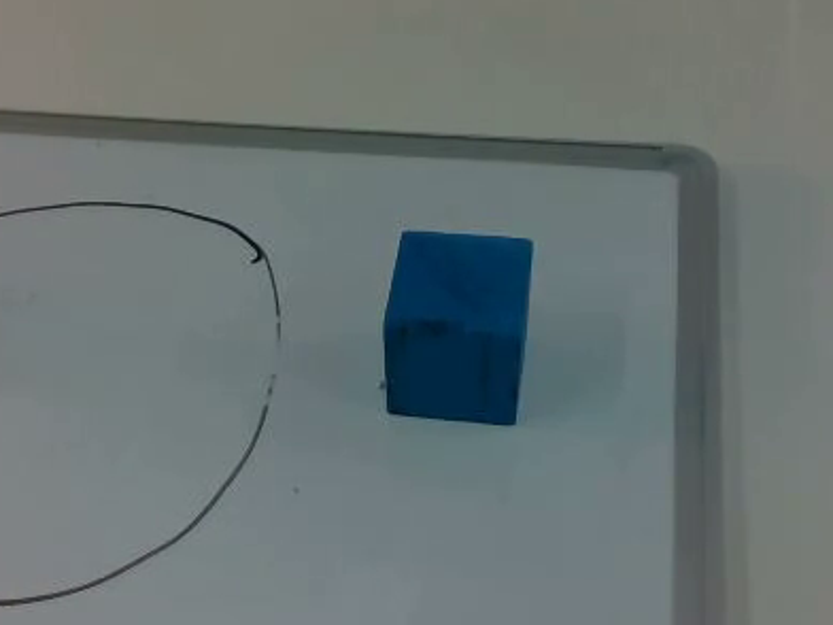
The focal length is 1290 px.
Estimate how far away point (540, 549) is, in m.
0.441
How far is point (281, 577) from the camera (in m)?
0.438
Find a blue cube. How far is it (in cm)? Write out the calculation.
Pixel: (457, 324)
Opposite edges: (446, 420), (464, 234)
Size in pixels = sqrt((464 - 446)**2 + (420 - 234)**2) = 187 px
True size ~ 6.8 cm
Depth = focal length * true size / size in pixels = 1290 * 6.8 / 187 = 46.9 cm
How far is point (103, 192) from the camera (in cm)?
57.6
